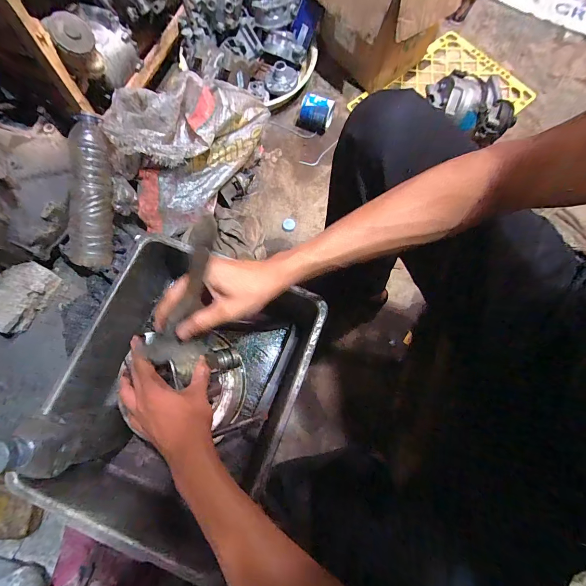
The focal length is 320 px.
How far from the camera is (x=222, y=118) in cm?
70.3

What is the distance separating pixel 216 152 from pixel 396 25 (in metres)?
0.48

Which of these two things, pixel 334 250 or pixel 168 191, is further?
pixel 168 191

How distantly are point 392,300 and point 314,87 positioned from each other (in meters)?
0.62

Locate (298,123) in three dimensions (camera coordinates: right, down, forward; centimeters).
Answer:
(1.0, -46.0, 88.8)

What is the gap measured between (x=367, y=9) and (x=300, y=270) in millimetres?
720

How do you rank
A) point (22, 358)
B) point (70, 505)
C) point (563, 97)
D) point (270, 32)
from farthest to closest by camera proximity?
point (563, 97), point (270, 32), point (22, 358), point (70, 505)

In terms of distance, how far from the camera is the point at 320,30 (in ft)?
2.85

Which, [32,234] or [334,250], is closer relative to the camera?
[334,250]

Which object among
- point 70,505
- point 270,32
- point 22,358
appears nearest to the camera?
point 70,505

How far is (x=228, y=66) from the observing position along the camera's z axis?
794 millimetres

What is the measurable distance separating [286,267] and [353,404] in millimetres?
485

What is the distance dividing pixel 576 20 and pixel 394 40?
0.67 metres

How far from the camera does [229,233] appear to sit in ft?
2.41

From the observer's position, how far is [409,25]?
0.74 m

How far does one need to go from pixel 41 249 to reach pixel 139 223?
0.716 ft

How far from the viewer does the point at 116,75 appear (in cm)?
72.0

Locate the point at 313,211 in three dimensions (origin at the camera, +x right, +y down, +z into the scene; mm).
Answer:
(51, -209, 841)

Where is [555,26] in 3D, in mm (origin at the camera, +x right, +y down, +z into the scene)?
(753, -768, 1008)

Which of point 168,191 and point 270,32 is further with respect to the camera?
point 270,32

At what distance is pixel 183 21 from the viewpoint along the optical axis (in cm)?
82.0

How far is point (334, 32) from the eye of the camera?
82.4 centimetres

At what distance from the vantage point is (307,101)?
844mm
